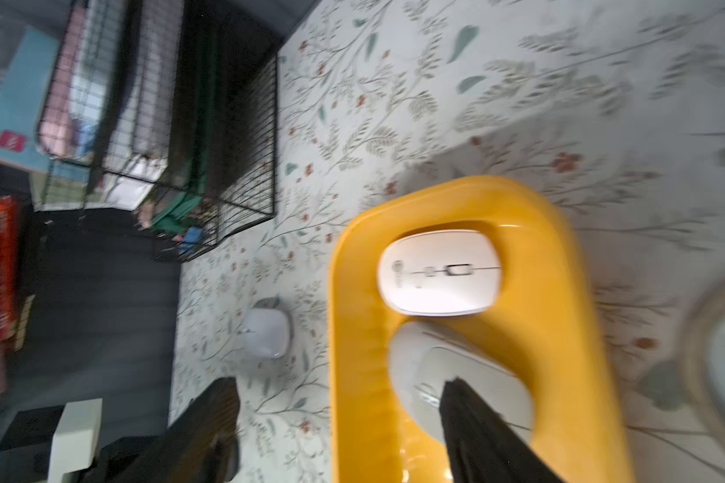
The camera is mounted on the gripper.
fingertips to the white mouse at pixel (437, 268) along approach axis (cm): 11.4
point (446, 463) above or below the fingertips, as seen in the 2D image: below
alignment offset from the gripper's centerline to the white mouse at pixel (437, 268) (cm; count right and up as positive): (+6.8, -3.2)
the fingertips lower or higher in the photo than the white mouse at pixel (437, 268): lower
